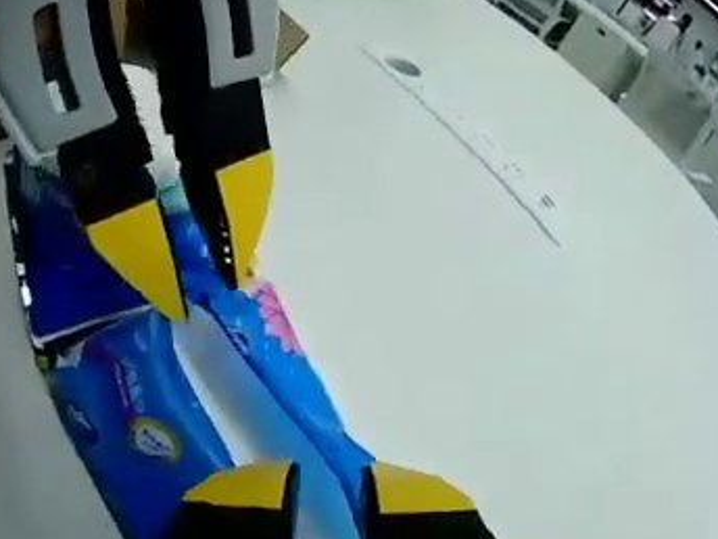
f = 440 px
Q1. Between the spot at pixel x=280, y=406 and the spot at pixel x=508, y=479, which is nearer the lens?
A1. spot at pixel x=280, y=406

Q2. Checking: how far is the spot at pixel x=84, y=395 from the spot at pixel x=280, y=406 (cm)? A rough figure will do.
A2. 7

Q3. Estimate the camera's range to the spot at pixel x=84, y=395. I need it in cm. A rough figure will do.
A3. 13

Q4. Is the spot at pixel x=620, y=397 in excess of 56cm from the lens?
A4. no

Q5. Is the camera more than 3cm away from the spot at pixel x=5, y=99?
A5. yes

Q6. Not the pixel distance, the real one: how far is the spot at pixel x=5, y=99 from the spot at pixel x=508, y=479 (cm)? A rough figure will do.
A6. 26

